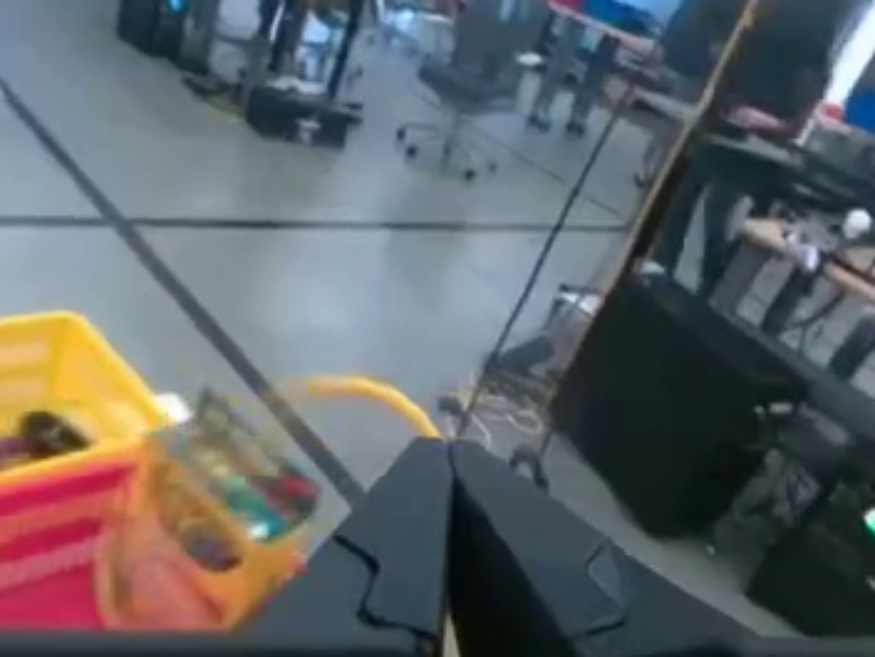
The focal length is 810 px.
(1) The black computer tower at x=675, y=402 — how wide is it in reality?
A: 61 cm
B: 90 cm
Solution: A: 61 cm
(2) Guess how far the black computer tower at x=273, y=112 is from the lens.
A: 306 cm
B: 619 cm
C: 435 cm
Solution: C: 435 cm
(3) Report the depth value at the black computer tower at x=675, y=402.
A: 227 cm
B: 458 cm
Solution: A: 227 cm
